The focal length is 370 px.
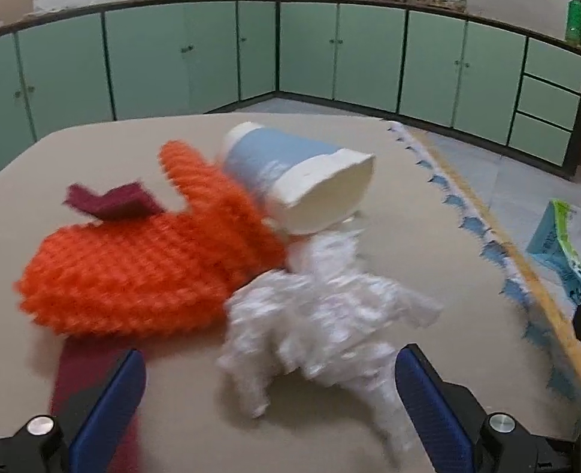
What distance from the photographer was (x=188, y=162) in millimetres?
202

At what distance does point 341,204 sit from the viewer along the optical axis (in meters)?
0.200

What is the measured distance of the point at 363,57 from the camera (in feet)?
6.860

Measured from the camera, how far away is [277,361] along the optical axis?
0.463 feet

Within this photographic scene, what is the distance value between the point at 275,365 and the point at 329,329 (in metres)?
0.028

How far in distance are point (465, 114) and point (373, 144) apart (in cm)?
187.7

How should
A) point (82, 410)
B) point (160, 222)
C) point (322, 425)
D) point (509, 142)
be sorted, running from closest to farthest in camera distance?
1. point (82, 410)
2. point (322, 425)
3. point (160, 222)
4. point (509, 142)

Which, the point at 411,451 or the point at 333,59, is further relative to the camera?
the point at 333,59

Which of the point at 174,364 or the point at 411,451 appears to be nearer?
the point at 411,451

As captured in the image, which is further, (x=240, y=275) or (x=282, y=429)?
(x=240, y=275)

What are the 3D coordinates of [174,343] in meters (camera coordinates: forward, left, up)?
(0.174, 0.059, -0.054)

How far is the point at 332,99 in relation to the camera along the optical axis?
236.8 cm

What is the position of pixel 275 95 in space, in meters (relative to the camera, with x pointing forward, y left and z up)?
(2.578, 0.100, 1.041)

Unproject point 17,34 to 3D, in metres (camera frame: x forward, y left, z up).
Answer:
(0.991, 1.065, 0.823)

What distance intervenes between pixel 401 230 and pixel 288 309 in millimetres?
157

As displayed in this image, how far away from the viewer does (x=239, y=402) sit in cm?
15.0

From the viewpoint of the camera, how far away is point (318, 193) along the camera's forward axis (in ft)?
0.582

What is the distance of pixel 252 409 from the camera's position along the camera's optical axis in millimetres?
141

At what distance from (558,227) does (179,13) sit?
6.554 feet

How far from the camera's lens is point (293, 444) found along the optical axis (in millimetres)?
134

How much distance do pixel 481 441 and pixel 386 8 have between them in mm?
2328

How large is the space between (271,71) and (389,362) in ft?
8.547

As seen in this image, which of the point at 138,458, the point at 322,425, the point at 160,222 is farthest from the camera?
the point at 160,222
